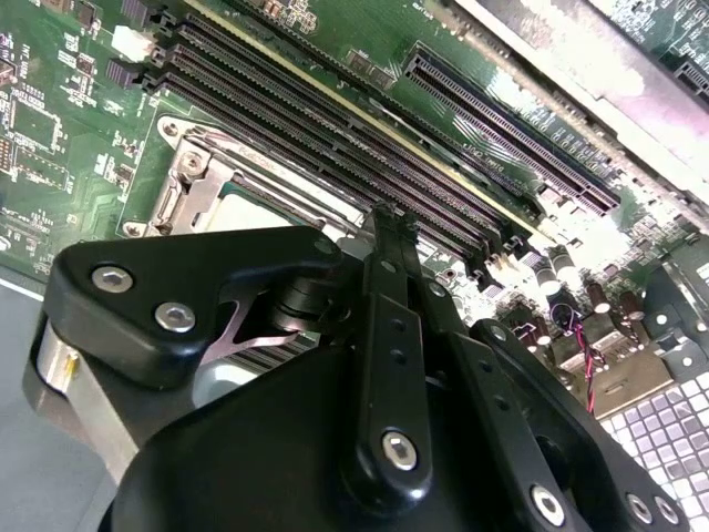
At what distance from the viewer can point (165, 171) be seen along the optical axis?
0.561 ft

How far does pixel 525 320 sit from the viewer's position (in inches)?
7.61

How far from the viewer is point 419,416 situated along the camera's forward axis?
70 millimetres

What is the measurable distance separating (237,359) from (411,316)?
170 mm

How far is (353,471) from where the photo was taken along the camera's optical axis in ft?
0.197

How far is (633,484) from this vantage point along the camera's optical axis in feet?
0.263

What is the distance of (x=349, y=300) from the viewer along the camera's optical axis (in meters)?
0.109

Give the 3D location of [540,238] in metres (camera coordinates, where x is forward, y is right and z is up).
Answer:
(0.159, 0.068, 0.009)

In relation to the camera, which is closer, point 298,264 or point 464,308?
point 298,264

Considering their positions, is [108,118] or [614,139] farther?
[108,118]

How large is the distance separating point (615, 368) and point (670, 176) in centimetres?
14.1

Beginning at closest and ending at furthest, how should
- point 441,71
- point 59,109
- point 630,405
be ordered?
point 441,71, point 59,109, point 630,405

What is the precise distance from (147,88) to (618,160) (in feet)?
0.429

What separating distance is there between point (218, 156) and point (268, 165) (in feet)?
0.060

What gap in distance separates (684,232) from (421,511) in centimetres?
16.7

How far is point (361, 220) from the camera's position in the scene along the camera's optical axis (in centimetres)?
17.6

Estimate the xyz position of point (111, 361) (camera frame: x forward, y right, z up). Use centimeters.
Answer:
(7.0, -3.9, -1.6)

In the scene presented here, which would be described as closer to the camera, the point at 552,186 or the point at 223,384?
the point at 552,186

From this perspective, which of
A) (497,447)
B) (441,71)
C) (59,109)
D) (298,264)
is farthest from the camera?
(59,109)

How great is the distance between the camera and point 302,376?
0.077m

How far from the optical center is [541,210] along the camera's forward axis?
0.502ft

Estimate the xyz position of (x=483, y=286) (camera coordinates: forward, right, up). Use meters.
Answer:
(0.172, 0.051, -0.009)
